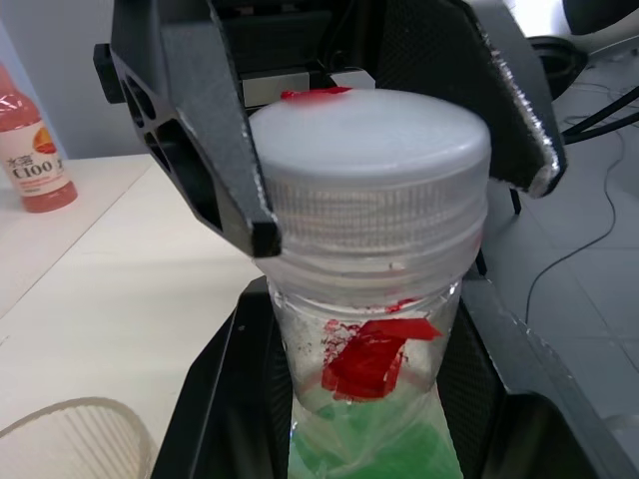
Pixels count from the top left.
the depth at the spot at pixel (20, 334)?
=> It's 318 millimeters away.
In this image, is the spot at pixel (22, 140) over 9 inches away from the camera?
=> yes
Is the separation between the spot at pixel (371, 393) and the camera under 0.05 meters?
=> no
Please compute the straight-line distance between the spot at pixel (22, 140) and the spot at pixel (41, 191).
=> About 63 millimeters apart.
